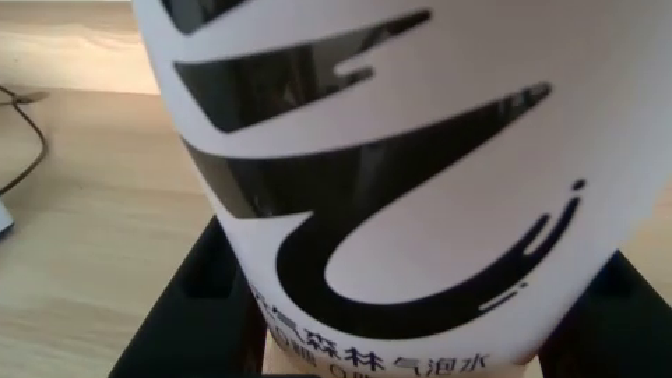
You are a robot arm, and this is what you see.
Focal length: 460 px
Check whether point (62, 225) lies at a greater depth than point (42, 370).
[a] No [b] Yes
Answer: b
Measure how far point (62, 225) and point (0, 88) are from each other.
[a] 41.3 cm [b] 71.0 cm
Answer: a
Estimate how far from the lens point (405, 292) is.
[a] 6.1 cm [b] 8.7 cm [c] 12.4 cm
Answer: a
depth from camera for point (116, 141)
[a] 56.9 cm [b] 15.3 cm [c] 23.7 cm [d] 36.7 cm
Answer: a
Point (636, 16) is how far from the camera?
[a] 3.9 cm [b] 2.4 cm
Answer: a
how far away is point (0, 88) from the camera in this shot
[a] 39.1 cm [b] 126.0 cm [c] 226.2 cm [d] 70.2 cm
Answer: d
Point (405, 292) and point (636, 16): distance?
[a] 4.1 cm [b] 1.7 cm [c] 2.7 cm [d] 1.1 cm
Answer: a
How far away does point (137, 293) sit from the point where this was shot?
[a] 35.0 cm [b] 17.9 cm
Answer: a
